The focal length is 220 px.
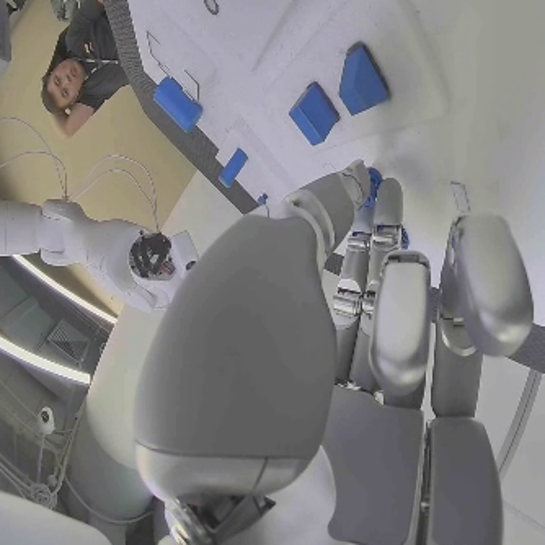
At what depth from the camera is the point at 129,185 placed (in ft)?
4.372

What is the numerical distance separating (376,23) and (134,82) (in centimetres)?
55.5

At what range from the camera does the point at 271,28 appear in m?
0.090

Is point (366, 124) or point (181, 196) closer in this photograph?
point (366, 124)

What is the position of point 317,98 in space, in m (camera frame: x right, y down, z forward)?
(0.021, -0.072, 0.100)

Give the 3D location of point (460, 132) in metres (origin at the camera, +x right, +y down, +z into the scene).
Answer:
(0.081, -0.049, 0.066)

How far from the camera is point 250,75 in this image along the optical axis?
13.7cm

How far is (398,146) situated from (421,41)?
2.12 inches

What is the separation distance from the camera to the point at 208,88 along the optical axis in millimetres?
181

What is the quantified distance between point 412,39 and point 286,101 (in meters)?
0.093

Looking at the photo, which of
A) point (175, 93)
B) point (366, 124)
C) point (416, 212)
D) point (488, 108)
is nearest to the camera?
point (488, 108)

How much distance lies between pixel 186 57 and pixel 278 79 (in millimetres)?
95

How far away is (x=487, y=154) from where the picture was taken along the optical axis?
0.062m

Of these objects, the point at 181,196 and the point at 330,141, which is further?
the point at 181,196

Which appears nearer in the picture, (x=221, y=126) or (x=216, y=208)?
(x=221, y=126)

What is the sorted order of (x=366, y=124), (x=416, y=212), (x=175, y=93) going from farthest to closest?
(x=175, y=93) > (x=416, y=212) > (x=366, y=124)

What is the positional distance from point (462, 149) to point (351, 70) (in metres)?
0.060

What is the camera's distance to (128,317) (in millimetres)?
1158

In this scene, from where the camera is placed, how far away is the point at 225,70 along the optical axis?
0.151 metres

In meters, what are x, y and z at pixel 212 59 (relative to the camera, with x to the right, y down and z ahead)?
(-0.054, -0.138, 0.149)

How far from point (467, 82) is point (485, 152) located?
1.16 inches

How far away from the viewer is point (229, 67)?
14.4 cm

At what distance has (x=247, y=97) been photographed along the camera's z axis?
0.535 feet
